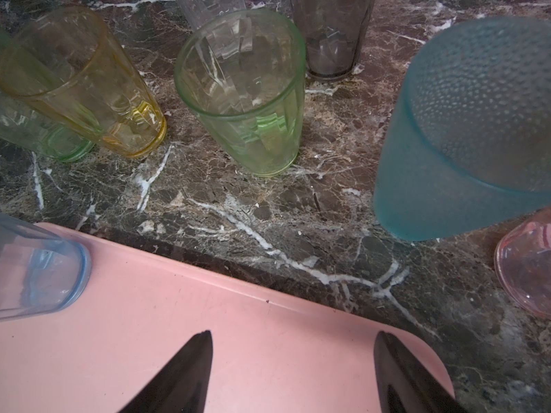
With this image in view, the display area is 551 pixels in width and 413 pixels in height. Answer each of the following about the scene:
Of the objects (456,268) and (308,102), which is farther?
(308,102)

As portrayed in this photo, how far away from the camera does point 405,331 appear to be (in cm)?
14.8

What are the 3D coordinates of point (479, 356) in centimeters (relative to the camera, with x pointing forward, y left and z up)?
(14.7, -14.0, -9.6)

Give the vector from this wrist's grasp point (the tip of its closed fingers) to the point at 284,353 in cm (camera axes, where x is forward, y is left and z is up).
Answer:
(7.5, -0.2, -4.8)

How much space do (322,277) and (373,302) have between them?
0.04 m

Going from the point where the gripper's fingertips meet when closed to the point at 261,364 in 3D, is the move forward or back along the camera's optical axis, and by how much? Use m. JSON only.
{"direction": "forward", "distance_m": 0.076}

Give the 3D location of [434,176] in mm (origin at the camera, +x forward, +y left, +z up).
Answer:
(89, -64, 11)

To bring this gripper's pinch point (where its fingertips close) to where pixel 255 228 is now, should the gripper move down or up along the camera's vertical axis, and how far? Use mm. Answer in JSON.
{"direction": "up", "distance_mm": 35}

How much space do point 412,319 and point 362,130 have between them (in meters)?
0.16

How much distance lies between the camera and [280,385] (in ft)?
0.53

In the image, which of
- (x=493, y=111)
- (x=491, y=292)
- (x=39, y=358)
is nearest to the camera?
(x=493, y=111)

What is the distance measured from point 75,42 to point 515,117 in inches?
12.51

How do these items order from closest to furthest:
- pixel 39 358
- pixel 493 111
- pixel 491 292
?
pixel 493 111, pixel 491 292, pixel 39 358

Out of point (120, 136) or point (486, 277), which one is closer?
point (486, 277)

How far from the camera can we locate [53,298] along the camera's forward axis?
19.4cm

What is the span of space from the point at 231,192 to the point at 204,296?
0.290 ft

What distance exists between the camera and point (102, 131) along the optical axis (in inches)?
8.05

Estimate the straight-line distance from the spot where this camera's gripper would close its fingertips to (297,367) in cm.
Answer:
9.1

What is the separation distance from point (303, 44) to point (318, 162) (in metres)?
0.10

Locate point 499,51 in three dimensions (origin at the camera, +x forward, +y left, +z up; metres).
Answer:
(0.104, -0.106, 0.068)

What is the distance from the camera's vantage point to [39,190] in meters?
0.27

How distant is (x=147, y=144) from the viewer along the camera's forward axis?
0.793 feet

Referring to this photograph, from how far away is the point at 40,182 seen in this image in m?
0.27

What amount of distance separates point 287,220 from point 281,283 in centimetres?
5.0

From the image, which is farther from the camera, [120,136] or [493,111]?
[120,136]

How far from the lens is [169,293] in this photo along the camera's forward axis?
0.20m

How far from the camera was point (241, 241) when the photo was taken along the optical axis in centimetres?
20.6
